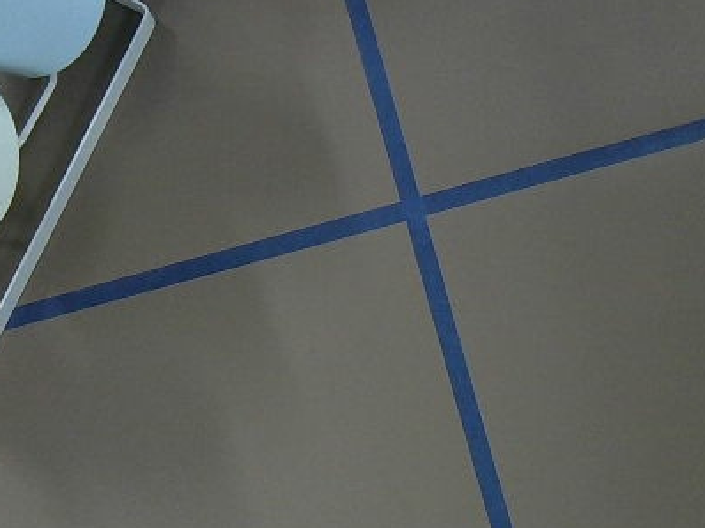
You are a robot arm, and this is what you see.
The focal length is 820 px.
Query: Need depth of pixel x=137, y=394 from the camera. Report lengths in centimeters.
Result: 40.3 centimeters
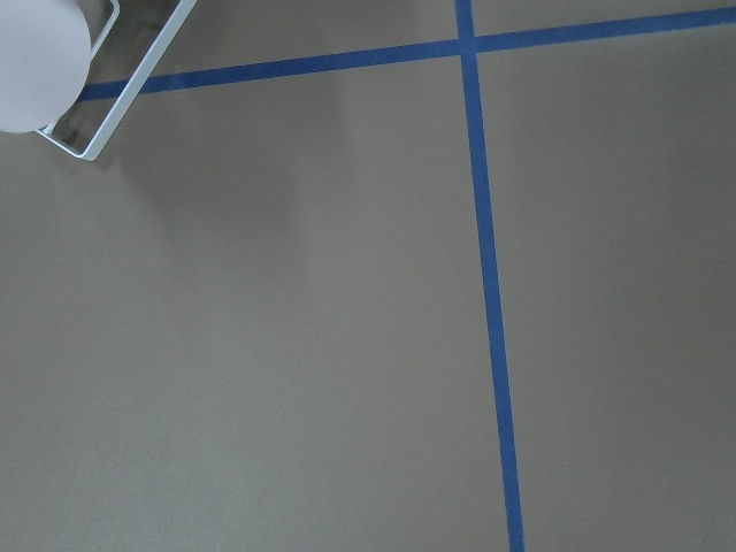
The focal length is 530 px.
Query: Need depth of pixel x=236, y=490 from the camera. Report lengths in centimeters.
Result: 36.1 centimeters
